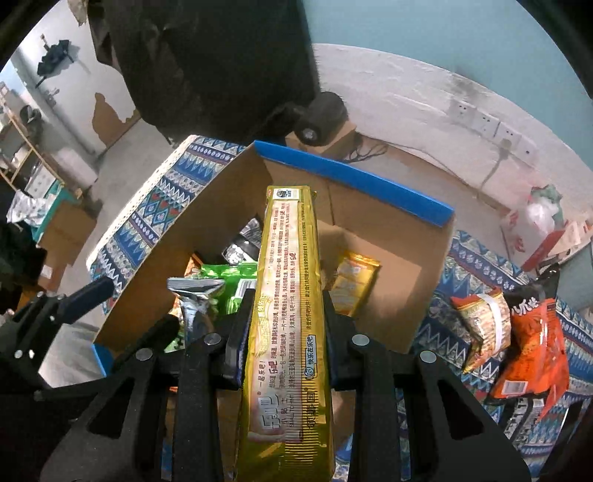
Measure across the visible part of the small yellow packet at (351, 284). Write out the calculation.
Actual size: about 3.8 cm
Edge pixels: (334, 278), (370, 291)
Size in the image = sqrt((370 - 334)^2 + (291 - 278)^2) = 38 px
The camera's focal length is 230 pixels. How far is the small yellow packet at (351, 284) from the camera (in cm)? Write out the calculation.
Depth = focal length * actual size / size in the image = 230 * 3.8 / 38 = 23.0 cm
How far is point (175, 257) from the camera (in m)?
0.23
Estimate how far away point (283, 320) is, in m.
0.09
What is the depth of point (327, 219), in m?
0.28
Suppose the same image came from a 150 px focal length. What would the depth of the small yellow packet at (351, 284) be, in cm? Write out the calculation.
Depth = focal length * actual size / size in the image = 150 * 3.8 / 38 = 15.0 cm
